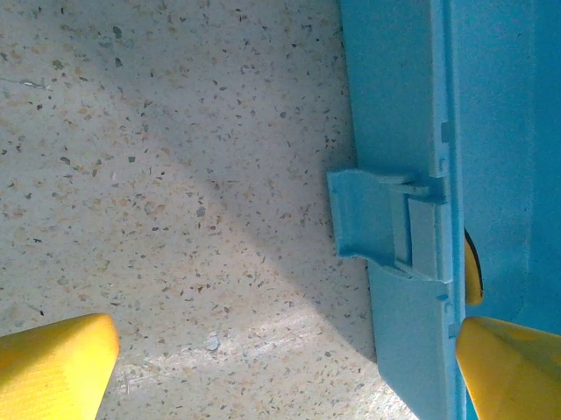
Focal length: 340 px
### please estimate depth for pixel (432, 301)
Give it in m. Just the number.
0.140

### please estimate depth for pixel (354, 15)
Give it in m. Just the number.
0.156

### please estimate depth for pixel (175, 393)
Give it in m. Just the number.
0.178

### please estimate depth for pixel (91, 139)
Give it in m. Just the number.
0.143

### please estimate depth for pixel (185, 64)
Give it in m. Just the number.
0.150

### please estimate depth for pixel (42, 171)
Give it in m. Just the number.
0.139

